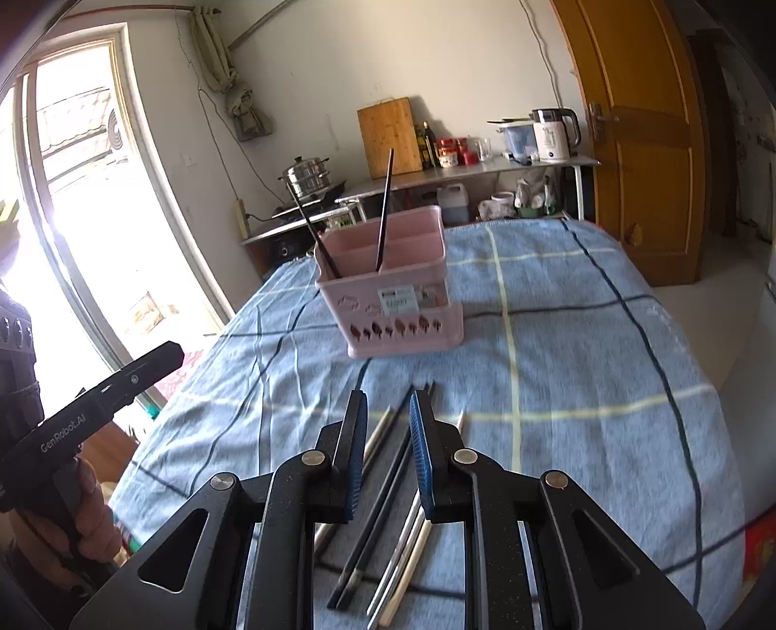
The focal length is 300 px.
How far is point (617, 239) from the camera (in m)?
1.128
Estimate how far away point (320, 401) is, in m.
0.329
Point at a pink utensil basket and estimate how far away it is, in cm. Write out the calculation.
Location: (400, 309)
Endpoints: (326, 301), (447, 275)
Apparent size = √((447 − 326)² + (301 − 275)²) = 124 px
Physical size ≈ 13.7 cm
Distance = focal length × physical size / apparent size = 300 × 13.7 / 124 = 33.1 cm
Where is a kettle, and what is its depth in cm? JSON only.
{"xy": [551, 132], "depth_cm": 87.3}
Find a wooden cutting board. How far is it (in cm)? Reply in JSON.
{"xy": [386, 123], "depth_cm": 136.5}
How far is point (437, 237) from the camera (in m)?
0.313
